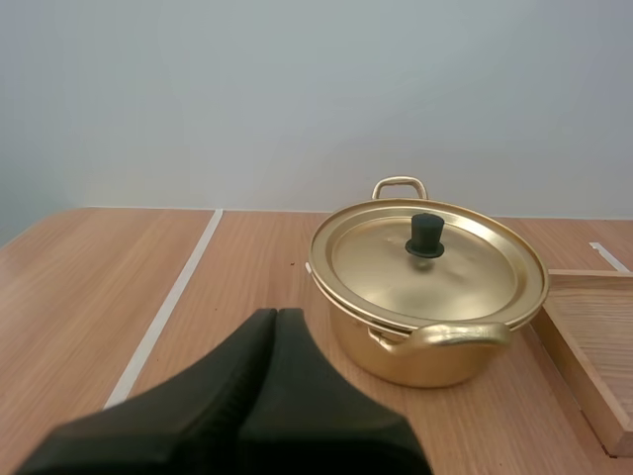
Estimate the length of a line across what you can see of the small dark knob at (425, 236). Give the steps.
True span ~ 3.2 cm
Edge pixels: (425, 213), (425, 257)
Apparent span = 257 - 213 = 44 px
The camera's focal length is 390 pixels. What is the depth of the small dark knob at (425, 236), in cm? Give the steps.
Distance from the camera = focal length * true span / apparent span = 390 * 3.2 / 44 = 28.4 cm
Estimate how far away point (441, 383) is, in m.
0.259
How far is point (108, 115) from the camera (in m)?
0.441
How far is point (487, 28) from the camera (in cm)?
38.6
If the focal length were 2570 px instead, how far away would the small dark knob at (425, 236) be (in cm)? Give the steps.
Distance from the camera = focal length * true span / apparent span = 2570 * 3.2 / 44 = 186.9 cm
